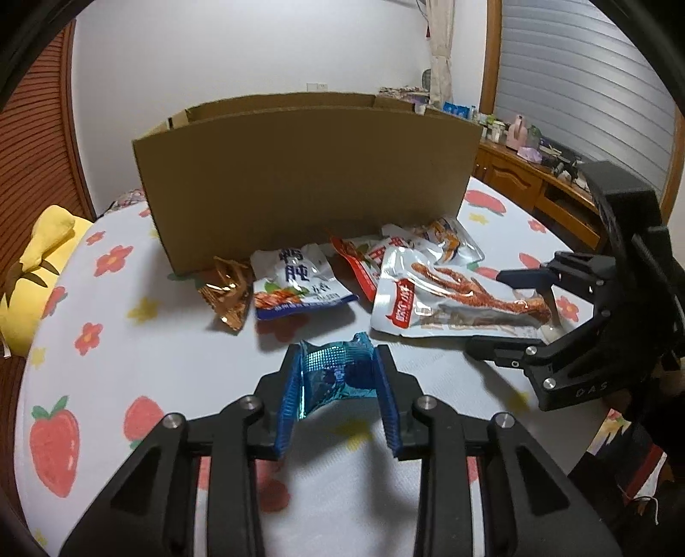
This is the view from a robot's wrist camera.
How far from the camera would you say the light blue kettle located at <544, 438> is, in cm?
not in the image
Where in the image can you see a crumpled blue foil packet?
<332, 373>
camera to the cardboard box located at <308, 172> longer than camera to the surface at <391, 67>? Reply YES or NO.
NO
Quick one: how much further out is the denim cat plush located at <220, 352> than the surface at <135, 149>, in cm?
no denim cat plush in this image
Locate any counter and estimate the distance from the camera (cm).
<129, 343>, 14.3 centimeters
